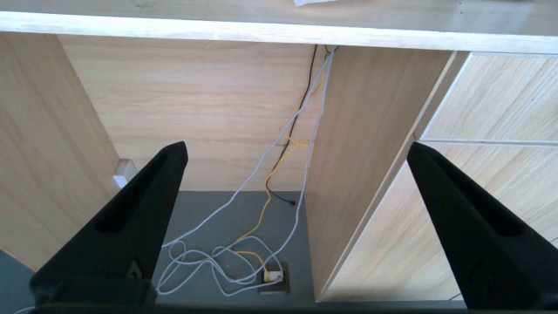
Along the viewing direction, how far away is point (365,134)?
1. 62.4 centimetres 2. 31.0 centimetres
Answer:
1
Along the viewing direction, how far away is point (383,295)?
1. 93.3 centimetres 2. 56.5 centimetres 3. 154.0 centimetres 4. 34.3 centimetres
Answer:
1
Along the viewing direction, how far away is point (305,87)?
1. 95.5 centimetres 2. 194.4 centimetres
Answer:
1
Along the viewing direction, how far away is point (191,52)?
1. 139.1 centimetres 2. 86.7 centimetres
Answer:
2
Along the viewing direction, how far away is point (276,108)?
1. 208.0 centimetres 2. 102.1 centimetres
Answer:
2
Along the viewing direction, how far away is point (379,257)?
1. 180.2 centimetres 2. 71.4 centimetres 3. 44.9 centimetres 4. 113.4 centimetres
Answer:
2
